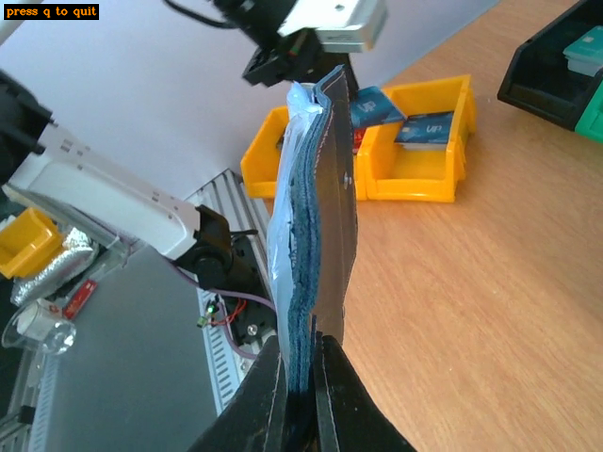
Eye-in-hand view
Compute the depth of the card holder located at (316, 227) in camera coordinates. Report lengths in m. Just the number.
0.082
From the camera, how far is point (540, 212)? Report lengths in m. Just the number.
0.427
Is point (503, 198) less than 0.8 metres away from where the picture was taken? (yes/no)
Yes
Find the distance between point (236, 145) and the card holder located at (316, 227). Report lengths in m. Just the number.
0.731
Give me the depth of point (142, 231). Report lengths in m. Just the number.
0.427
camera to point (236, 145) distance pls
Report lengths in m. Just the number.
0.782
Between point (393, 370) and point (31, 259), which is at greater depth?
point (31, 259)
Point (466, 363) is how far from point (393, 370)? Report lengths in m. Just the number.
0.076
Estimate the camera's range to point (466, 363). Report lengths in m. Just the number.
0.376
